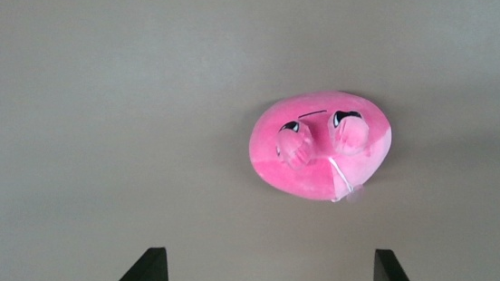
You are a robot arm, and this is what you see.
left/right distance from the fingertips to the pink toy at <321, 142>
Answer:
4.2 centimeters to the right
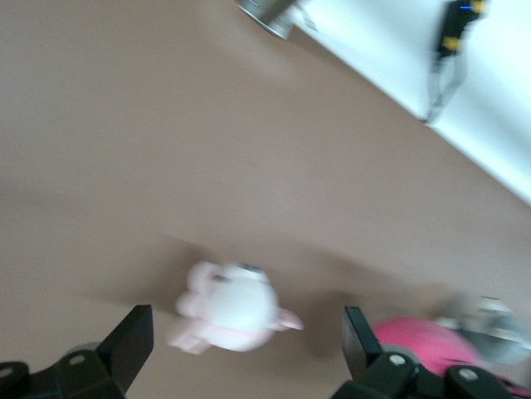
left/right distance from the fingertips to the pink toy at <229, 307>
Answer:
3.7 centimeters to the left
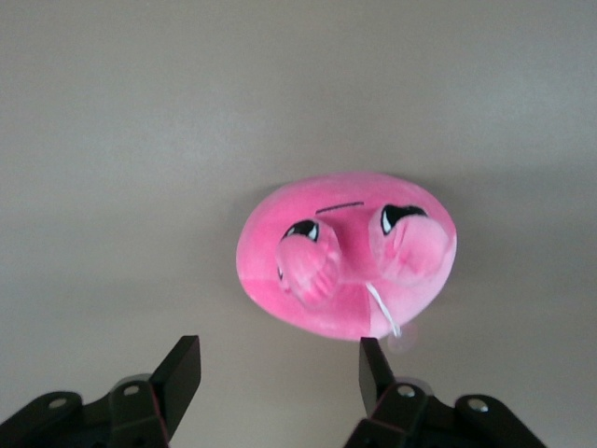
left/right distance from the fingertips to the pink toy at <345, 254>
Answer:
4.0 centimeters to the right
